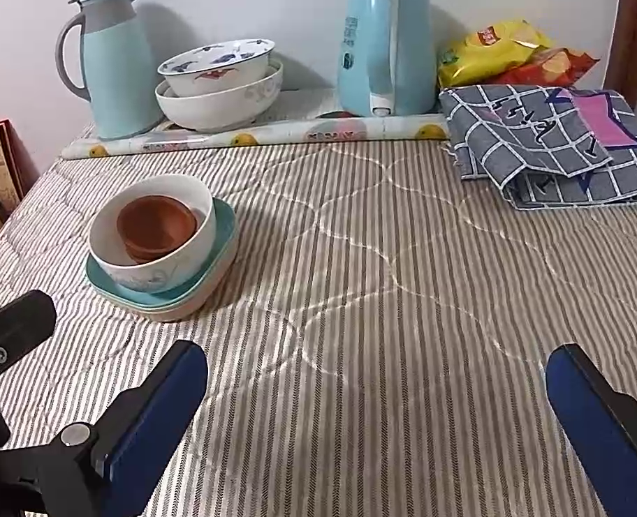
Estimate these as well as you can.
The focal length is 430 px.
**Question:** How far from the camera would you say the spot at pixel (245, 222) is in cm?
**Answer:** 46 centimetres

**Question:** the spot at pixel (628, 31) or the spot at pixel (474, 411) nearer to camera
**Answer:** the spot at pixel (474, 411)

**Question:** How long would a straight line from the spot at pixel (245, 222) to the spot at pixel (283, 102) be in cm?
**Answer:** 29 centimetres

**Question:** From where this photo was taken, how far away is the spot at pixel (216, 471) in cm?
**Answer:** 27 centimetres

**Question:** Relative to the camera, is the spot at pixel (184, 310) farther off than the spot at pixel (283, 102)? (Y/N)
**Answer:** N

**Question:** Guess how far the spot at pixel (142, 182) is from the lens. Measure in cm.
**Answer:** 40 centimetres

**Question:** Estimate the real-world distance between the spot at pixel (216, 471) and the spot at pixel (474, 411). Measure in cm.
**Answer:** 19 centimetres

